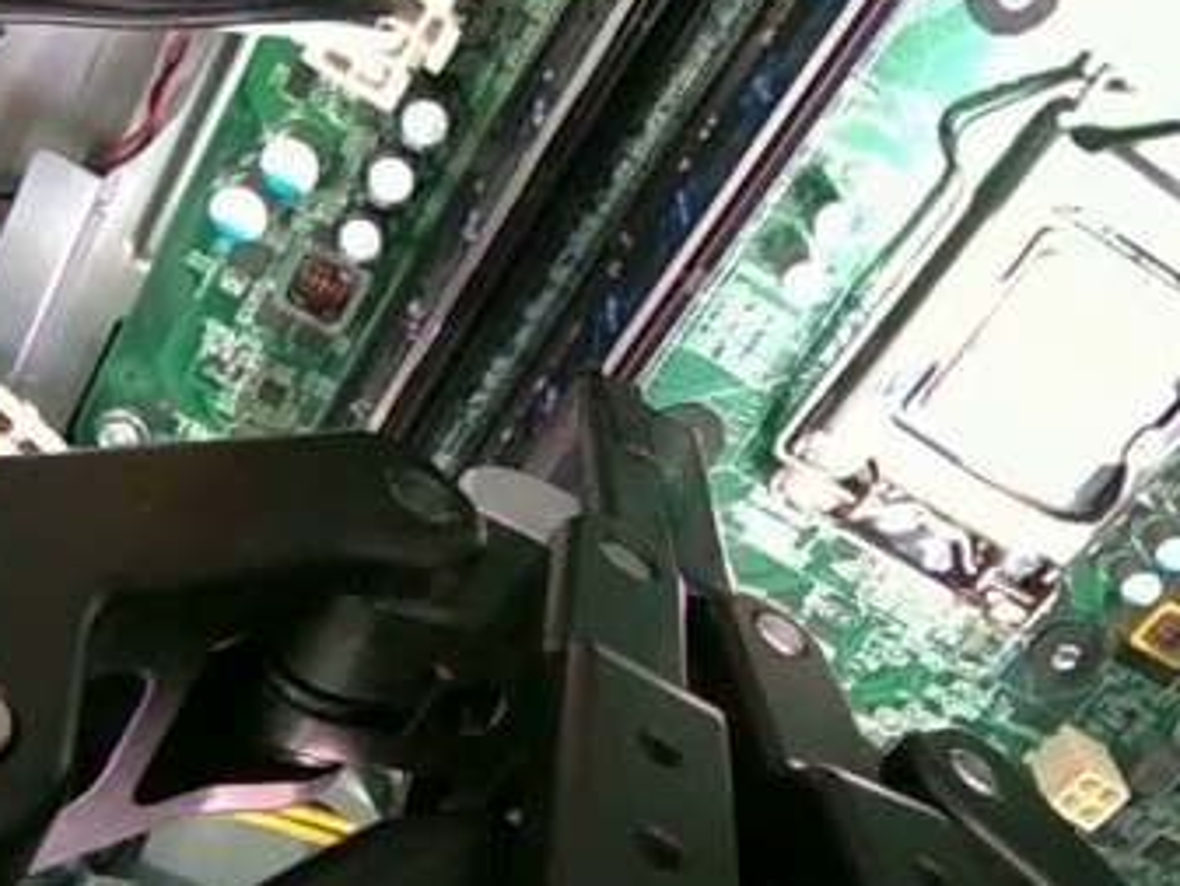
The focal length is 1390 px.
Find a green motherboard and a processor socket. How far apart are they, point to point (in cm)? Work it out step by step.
Green motherboard: at (1157, 358), depth ≈ 19.5 cm
Processor socket: at (1080, 302), depth ≈ 19.1 cm
Gap across the image ≈ 1.4 cm
Depth gap = 19.5 - 19.1 = 0.4 cm
Distance = √(gap across the image² + depth gap²) = √(1.4² + 0.4²) = 1.5 cm
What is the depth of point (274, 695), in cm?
11.0
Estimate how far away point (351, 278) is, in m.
0.191
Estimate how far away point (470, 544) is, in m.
0.115
